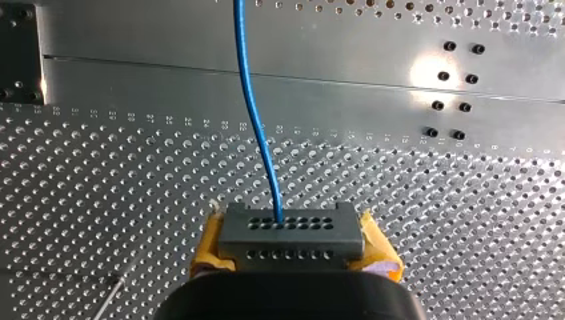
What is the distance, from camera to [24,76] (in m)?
0.41

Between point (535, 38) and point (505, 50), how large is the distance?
3.1 cm

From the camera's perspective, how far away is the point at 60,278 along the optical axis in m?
0.49

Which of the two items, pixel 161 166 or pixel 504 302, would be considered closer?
pixel 161 166

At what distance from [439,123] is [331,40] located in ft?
0.49

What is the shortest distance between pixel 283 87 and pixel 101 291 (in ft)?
1.10

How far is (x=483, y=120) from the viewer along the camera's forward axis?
0.44 m

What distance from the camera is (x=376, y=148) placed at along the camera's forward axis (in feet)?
1.47

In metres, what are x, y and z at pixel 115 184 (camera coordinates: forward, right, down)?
(0.456, -0.191, 0.015)

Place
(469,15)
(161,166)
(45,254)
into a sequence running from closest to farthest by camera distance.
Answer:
(469,15)
(161,166)
(45,254)

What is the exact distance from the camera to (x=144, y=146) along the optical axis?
443mm

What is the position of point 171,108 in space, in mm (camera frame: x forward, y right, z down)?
(431, -121, -67)

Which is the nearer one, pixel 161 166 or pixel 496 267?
pixel 161 166

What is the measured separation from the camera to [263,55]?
16.32 inches

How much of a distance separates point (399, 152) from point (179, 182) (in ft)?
0.82

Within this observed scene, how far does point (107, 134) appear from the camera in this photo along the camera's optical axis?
0.44m

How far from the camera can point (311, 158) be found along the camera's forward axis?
44.9 cm

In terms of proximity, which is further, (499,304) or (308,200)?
(499,304)

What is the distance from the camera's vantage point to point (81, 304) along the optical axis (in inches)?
19.85

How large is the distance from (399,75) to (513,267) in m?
0.28

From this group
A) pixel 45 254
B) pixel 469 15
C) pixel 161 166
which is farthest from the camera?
pixel 45 254

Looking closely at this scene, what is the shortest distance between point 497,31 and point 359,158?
188 millimetres

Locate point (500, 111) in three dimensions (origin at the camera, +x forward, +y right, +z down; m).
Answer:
(0.435, 0.233, -0.065)
